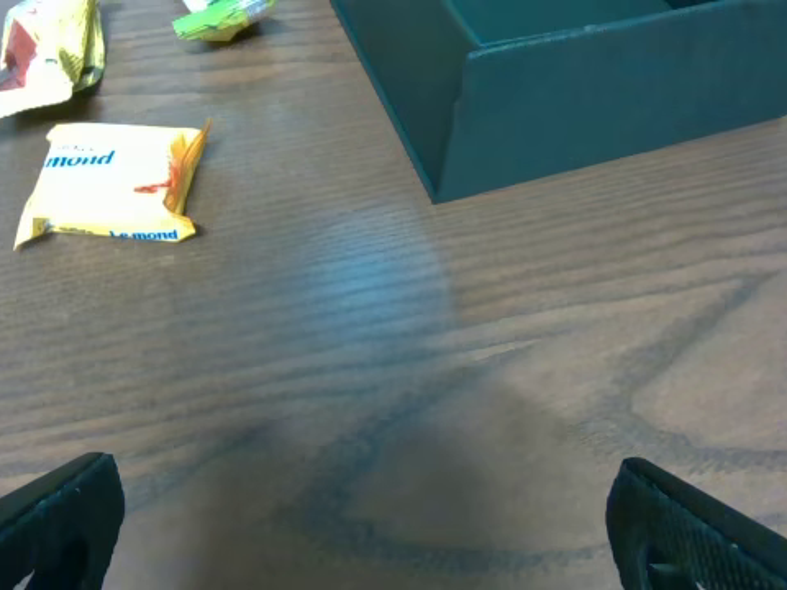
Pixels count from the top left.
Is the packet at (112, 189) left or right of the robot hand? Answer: It's left for the packet at (112, 189).
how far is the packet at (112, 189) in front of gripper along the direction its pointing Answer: About 14.1cm, forward only.
